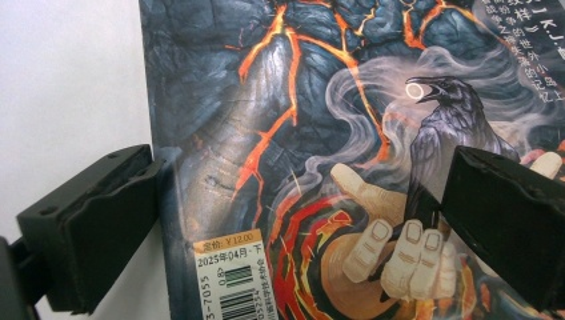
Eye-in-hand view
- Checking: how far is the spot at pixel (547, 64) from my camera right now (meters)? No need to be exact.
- 0.11 m.
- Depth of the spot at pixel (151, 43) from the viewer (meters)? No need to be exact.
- 0.10 m.
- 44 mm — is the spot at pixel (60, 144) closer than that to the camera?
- No.
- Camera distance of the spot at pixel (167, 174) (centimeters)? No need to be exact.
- 8 cm.
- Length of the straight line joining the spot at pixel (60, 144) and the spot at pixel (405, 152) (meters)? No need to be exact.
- 0.12 m.
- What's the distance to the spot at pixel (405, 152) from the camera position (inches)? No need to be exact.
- 4 in.
